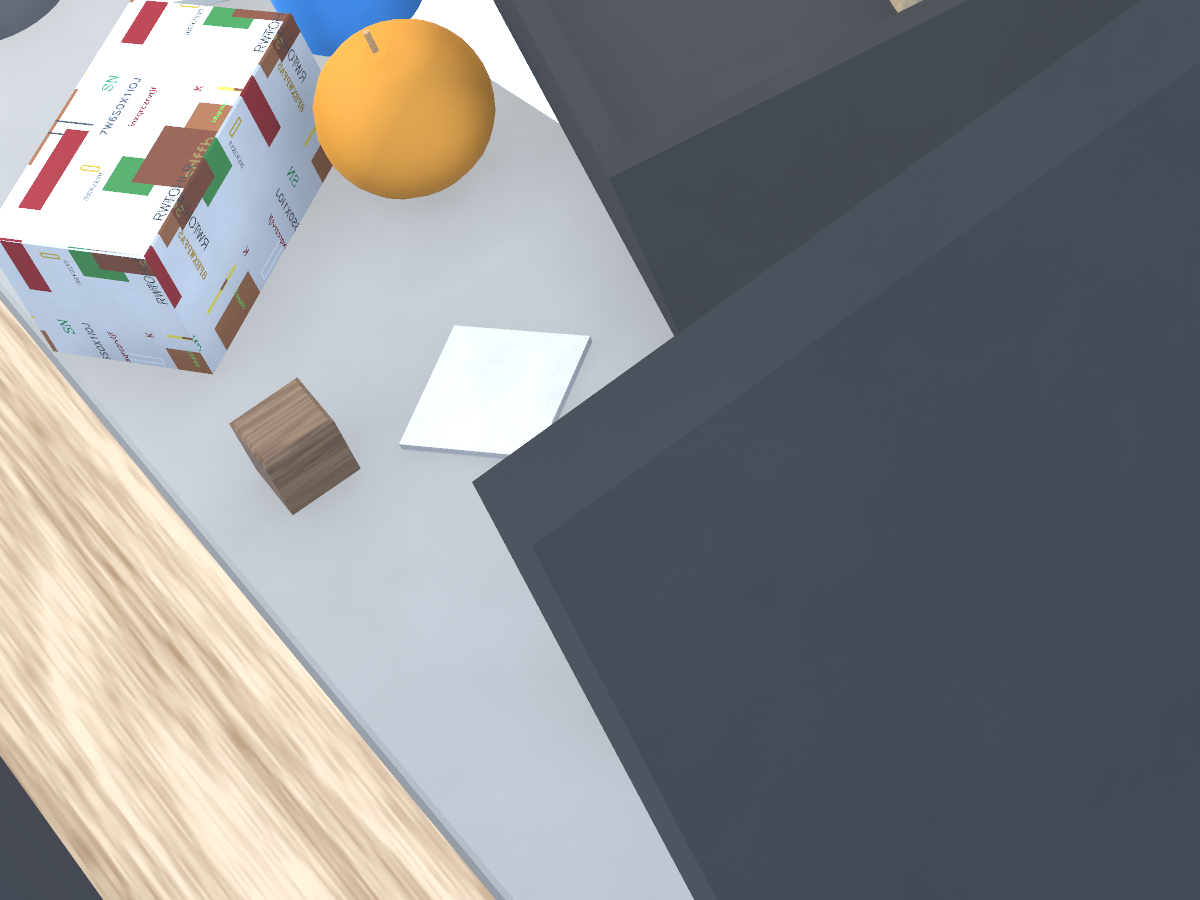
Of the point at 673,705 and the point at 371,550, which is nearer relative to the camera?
the point at 673,705

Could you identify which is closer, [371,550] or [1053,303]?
[1053,303]

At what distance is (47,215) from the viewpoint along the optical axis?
4.785ft

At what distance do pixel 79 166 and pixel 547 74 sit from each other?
0.643 ft

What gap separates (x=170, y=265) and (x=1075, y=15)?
0.347m

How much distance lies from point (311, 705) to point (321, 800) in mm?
76

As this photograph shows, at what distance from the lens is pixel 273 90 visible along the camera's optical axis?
148.6cm

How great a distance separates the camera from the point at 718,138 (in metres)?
1.306

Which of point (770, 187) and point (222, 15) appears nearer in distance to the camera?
point (770, 187)

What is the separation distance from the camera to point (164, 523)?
8.609 ft

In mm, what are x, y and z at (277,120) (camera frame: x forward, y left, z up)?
(1491, 122, 124)

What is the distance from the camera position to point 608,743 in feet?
4.288

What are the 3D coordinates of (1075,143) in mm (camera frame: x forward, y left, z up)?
(675, -81, 52)

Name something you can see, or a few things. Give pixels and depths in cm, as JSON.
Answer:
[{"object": "block", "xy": [295, 446], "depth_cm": 139.8}, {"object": "tile", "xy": [494, 391], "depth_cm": 142.1}]

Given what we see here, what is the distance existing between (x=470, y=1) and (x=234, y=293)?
169mm

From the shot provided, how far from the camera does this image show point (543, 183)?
4.877 ft

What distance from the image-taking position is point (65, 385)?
2738mm

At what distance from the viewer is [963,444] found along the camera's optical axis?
70.1 centimetres
